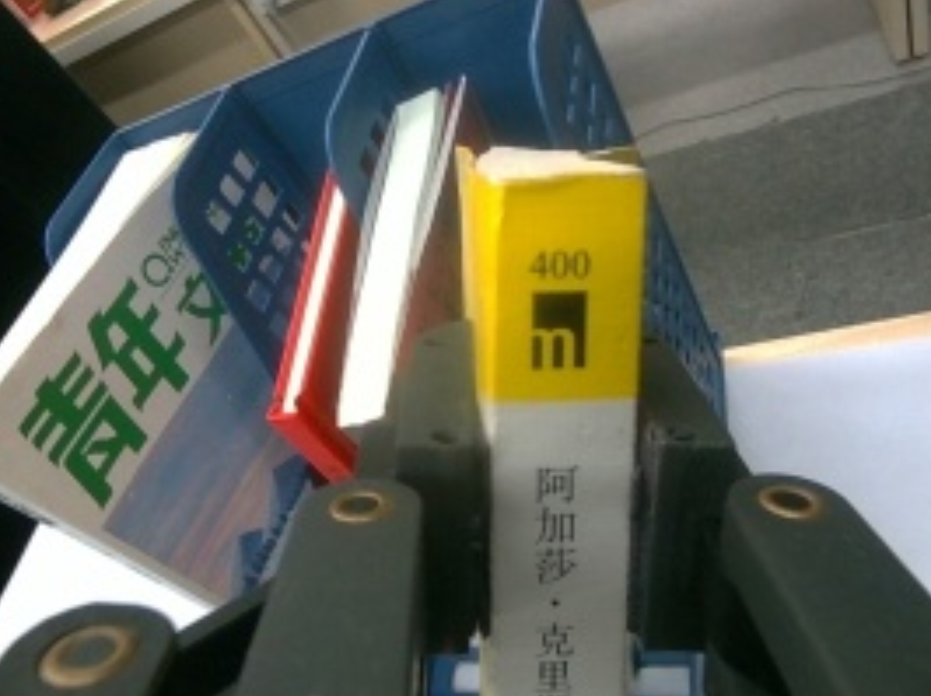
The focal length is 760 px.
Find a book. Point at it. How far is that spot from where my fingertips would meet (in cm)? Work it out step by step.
Where the fingertips would meet: pixel (524, 375), depth ≈ 11.2 cm
Book: pixel (106, 428), depth ≈ 33.6 cm
Forward = object depth − fingertip depth = 33.6 − 11.2 = 22.4 cm
Right of the fingertips ≈ -16.8 cm
Down from the fingertips ≈ 3.7 cm
Total distance = √(forward² + right² + down²) = √(22.4² + (-16.8)² + 3.7²) = 28.2 cm
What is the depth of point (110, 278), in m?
0.338
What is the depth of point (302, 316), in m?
0.257
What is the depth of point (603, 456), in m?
0.080
